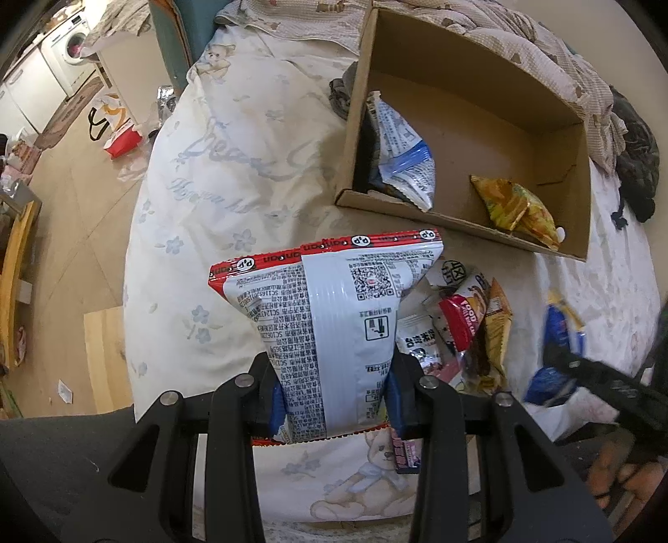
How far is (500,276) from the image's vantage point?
0.822ft

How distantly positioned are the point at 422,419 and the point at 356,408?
0.091 feet

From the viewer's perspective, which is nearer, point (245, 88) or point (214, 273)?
point (214, 273)

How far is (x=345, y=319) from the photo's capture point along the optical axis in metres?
0.081

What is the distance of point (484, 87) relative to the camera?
0.673ft

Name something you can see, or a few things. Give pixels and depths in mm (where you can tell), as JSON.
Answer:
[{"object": "crinkly white packet", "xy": [329, 321], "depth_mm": 80}, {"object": "cardboard box", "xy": [582, 208]}]

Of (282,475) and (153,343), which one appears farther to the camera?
(153,343)

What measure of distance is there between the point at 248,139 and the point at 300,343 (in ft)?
0.860

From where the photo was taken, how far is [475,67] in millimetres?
177

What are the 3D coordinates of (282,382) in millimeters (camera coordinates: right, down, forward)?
(-18, 39, 80)

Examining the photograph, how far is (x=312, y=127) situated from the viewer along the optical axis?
27.4cm

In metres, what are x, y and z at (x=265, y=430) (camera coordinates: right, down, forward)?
(-0.021, 0.047, 0.062)

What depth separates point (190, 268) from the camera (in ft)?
0.682

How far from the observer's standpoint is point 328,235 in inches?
9.18

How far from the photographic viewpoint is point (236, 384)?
0.073m

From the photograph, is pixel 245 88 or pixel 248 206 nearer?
pixel 248 206

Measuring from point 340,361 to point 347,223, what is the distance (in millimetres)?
174

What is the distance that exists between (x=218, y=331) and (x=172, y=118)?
12.52 inches
